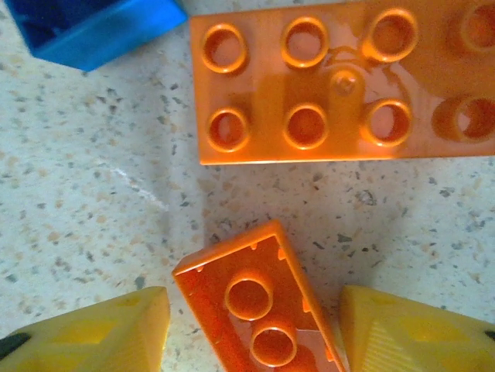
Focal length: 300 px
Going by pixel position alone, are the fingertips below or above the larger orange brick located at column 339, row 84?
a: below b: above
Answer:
a
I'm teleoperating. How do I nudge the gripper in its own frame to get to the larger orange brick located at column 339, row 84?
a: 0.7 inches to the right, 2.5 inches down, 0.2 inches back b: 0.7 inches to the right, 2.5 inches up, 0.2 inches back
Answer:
b
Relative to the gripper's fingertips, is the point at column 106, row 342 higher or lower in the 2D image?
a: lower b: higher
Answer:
a
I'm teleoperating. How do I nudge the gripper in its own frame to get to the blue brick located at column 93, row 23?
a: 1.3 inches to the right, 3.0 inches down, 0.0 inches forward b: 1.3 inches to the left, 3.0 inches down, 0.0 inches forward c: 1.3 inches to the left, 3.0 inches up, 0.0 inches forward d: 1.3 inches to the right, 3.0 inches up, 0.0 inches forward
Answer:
c
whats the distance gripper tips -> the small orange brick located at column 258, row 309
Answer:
0.4 inches
